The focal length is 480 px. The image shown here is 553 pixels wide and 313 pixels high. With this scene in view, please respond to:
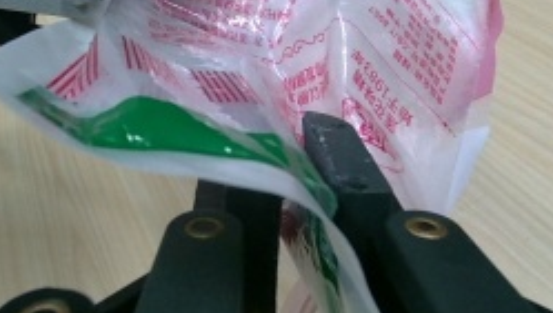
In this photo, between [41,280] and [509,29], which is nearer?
[41,280]

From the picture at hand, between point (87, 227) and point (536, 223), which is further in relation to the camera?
point (87, 227)

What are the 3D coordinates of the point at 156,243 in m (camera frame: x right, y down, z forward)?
(-0.072, 0.051, 0.287)

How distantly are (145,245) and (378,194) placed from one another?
0.233 m

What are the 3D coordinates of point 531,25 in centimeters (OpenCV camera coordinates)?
(19.8, -10.2, 38.1)

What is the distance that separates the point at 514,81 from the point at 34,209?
33.9cm

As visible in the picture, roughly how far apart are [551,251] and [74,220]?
0.903 ft

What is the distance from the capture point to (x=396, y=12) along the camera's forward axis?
0.457 feet

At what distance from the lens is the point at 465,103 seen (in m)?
0.146

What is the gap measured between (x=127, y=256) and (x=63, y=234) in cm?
4.9

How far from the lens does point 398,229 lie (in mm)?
72

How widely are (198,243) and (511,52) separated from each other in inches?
14.16

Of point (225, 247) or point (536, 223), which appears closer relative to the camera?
point (225, 247)

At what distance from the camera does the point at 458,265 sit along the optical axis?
6.5 cm

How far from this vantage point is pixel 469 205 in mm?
286

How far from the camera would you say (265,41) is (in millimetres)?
135

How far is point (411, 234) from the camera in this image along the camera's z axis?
7.1cm

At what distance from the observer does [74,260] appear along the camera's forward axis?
0.285m

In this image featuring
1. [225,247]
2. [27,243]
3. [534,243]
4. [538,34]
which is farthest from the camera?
[538,34]

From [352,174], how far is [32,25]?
118 mm

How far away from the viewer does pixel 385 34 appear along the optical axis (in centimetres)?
13.9

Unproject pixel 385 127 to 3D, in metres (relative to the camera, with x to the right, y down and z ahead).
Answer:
(0.031, -0.008, 0.139)

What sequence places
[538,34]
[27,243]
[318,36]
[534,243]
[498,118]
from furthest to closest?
[538,34], [498,118], [27,243], [534,243], [318,36]
